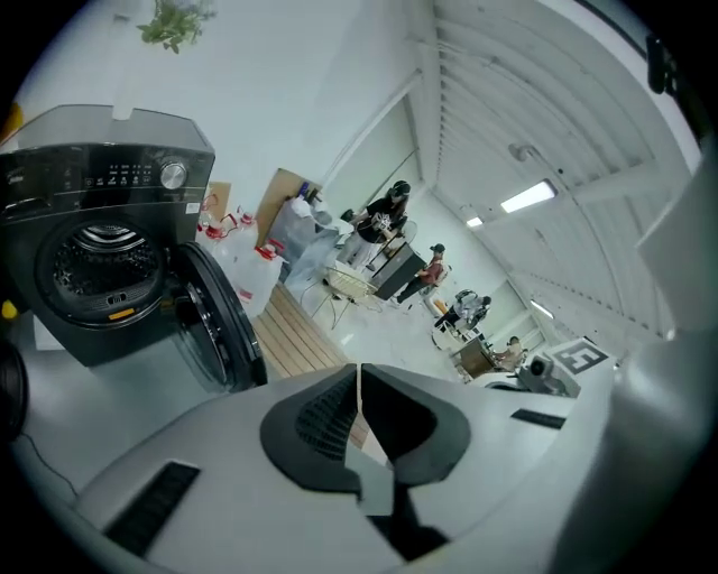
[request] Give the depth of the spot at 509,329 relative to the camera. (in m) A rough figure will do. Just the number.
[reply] 4.6
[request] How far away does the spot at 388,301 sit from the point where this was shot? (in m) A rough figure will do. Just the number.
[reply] 3.3
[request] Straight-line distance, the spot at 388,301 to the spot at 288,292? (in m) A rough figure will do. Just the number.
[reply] 2.1
